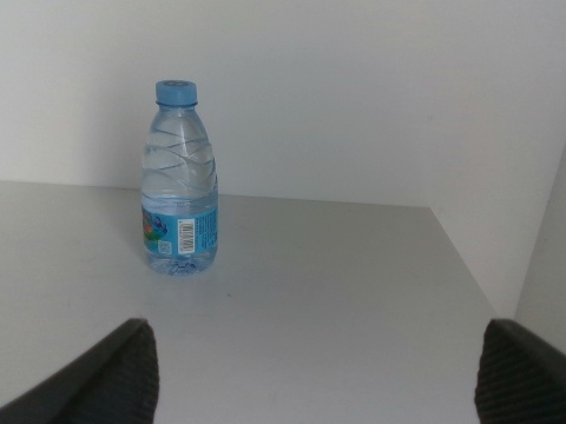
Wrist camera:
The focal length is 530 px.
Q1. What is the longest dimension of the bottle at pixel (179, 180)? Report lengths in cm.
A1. Estimated 17.2 cm.

